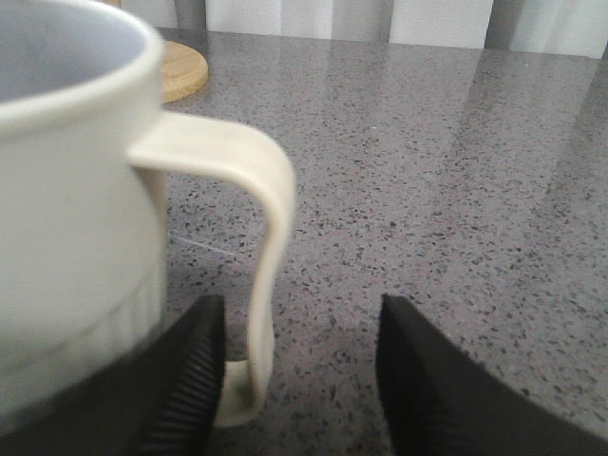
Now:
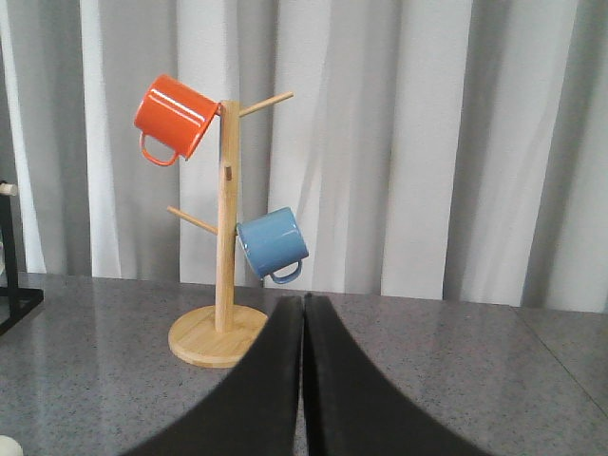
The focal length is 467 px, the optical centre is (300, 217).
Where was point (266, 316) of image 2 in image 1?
[195, 51]
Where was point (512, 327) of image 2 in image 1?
[596, 77]
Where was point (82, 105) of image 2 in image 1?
out of view
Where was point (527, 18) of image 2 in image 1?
out of view
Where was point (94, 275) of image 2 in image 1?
out of view
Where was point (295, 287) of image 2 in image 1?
[256, 30]
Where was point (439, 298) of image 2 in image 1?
[479, 47]
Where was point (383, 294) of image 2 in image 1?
[392, 41]
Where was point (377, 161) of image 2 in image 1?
out of view
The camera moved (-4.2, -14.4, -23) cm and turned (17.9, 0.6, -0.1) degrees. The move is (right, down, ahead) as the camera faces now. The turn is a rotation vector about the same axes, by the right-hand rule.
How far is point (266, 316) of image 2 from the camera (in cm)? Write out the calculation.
Match in image 1: (195, 51)
Lens distortion: small
Corrected for the turn = (195, 51) rotated by (-17.9, -0.6, 0.1) degrees = (196, 203)
Disparity in y = 203 - 316 = -113 px
Pixels from centre = 203 - 217 = -14 px
Depth = (focal length * move down - pixels from centre * move ahead) / disparity = (467 * (-14.4) - (-14) * (-23)) / (-113) = (-6724.8 - 322) / (-113) = -7046.8 / (-113) = 62.4 cm
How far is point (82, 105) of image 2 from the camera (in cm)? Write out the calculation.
Match in image 1: out of view, so can't triangulate
Depth by eye ~ 68.8 cm
